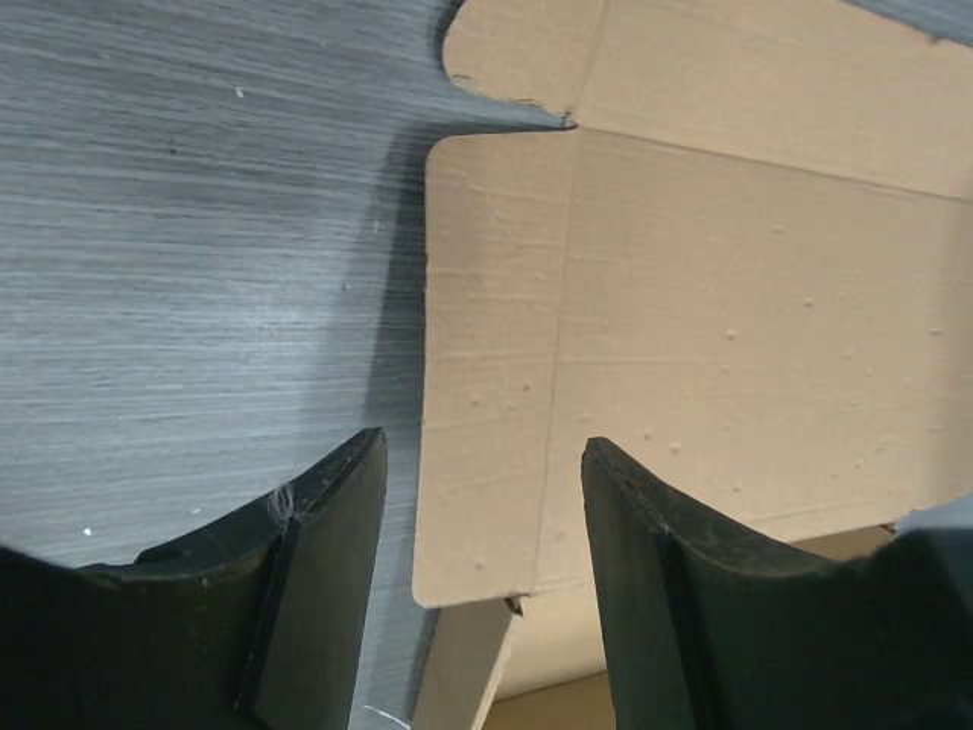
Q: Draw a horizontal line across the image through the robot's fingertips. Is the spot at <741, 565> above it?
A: no
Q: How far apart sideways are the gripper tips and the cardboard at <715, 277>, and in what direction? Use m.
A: right: 0.102
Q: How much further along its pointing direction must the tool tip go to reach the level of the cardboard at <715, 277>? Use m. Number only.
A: 0.115
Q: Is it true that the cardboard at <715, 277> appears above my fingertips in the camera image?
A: yes
